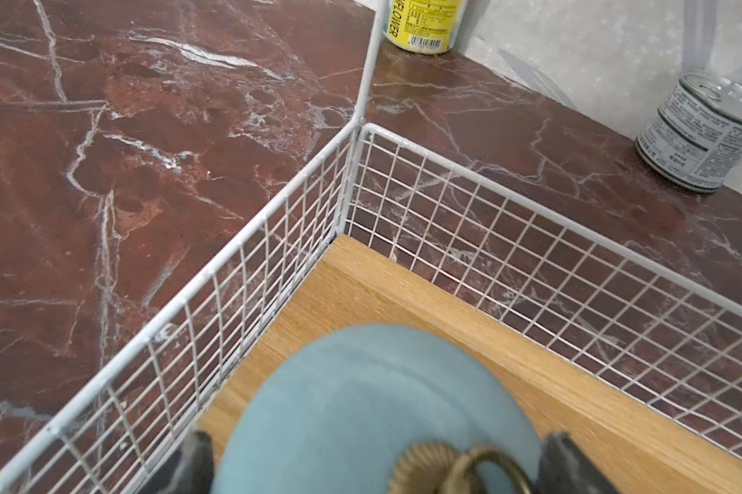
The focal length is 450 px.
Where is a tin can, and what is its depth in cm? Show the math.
Pixel: (711, 122)
Endpoints: (672, 181), (740, 85)
Size in the image = √((740 − 672)² + (181 − 85)²) = 118 px
Real size ≈ 9.0 cm
Distance from the camera = focal length × real size / size in the image = 450 × 9.0 / 118 = 34.3 cm
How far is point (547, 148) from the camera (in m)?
0.37
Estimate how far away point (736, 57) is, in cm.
36.9
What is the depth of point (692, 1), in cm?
36.6
